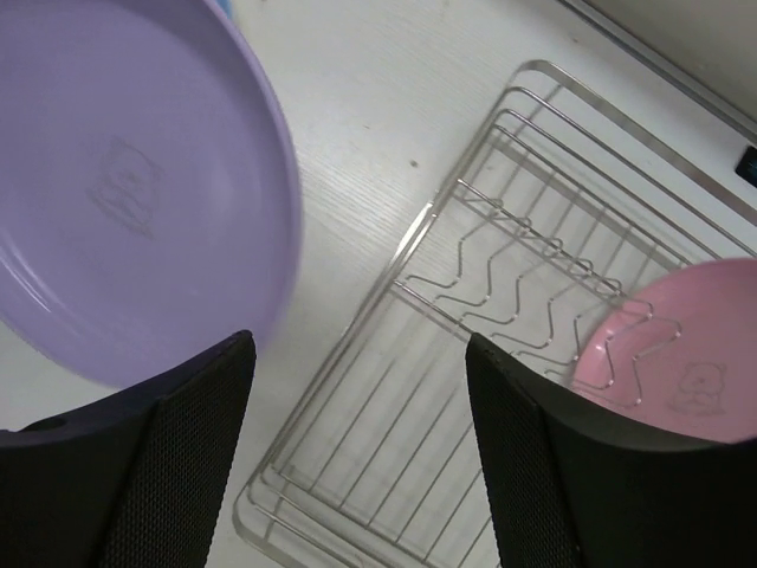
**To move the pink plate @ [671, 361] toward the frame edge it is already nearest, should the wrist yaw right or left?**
left

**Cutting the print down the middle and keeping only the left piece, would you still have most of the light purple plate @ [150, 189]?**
yes

